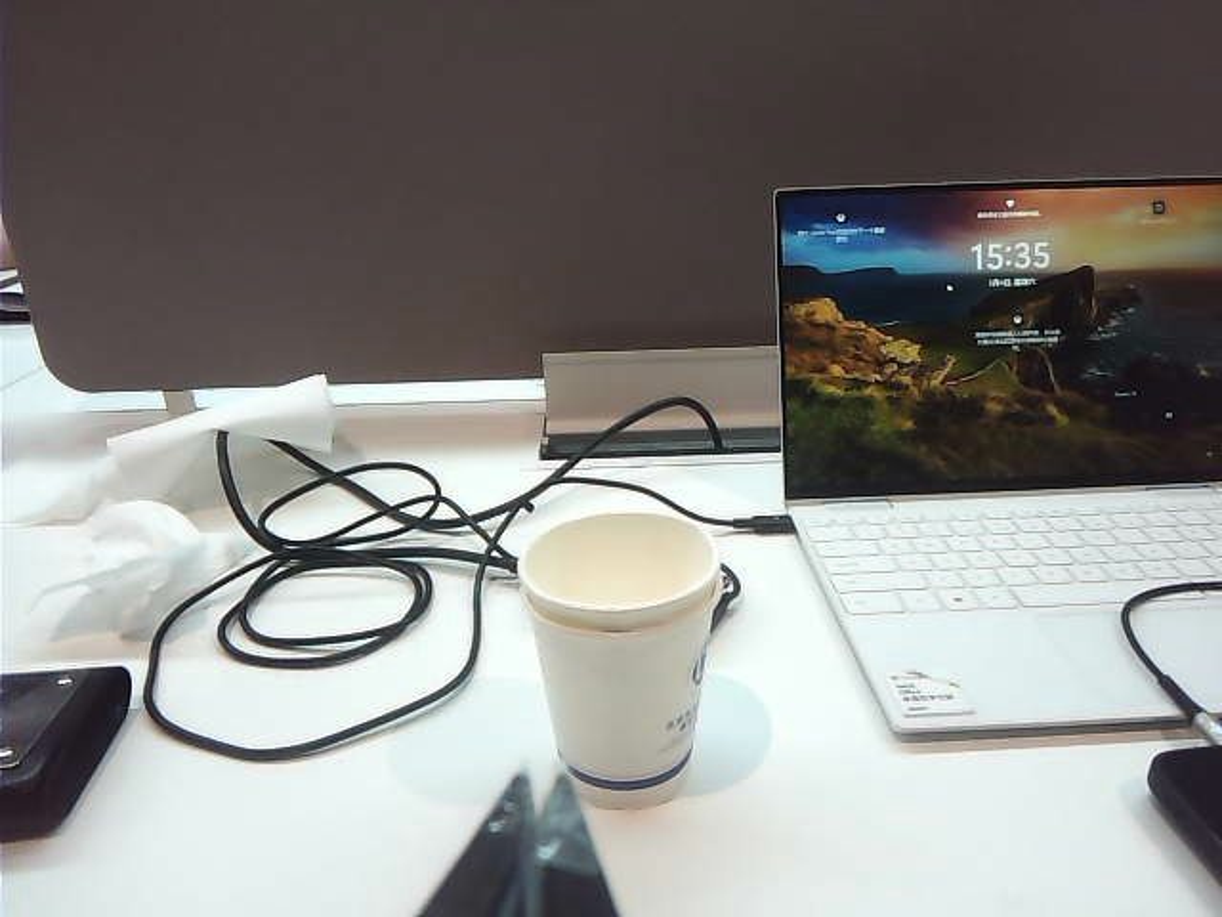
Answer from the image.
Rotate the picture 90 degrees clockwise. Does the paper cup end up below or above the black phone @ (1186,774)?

above

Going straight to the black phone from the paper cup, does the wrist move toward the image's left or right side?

right

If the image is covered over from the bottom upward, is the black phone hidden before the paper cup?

yes

